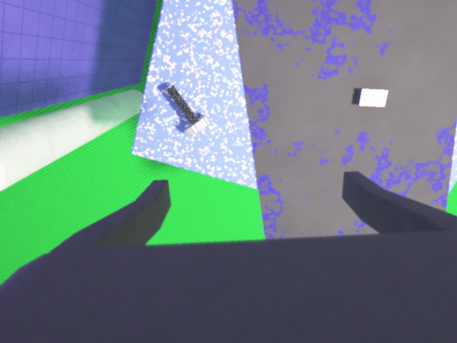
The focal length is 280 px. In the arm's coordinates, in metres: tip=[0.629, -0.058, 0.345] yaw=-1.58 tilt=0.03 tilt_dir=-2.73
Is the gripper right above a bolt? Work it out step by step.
Bolt: at (188, 111)
Spot straight below the gripper: (240, 110)
Offset right in the picture ≈ -0.071 m
Offset up in the picture ≈ 0.005 m
Picture right, in the arm's axes = (cos(yaw), sin(yaw)) = (cos(-1.58), sin(-1.58)) = (-0.009, -1.000)
Picture up, in the arm's axes = (-sin(yaw), cos(yaw)) = (1.000, -0.009)
Move = offset right × picture right + offset up × picture up = -0.071 × (-0.009, -1.000) + 0.005 × (1.000, -0.009) = (0.006, 0.071) m
Goal = tip + move = (0.629, -0.058) + (0.006, 0.071) = (0.635, 0.013) m
Length of the move = √(0.006² + 0.071²) = 0.071 m
Lined up (within 0.02 m)? 0.071 ≥ 0.02, so no
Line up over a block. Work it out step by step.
Block: at (371, 97)
Spot straight below the gripper: (240, 110)
Offset right in the picture ≈ 0.186 m
Offset up in the picture ≈ 0.013 m
Picture right, in the arm's axes = (cos(yaw), sin(yaw)) = (cos(-1.58), sin(-1.58)) = (-0.009, -1.000)
Picture up, in the arm's axes = (-sin(yaw), cos(yaw)) = (1.000, -0.009)
Move = offset right × picture right + offset up × picture up = 0.186 × (-0.009, -1.000) + 0.013 × (1.000, -0.009) = (0.011, -0.186) m
Goal = tip + move = (0.629, -0.058) + (0.011, -0.186) = (0.640, -0.244) m
Length of the move = √(0.011² + (-0.186)²) = 0.186 m
Lined up already (within 0.02 m)? 0.186 ≥ 0.02, so no
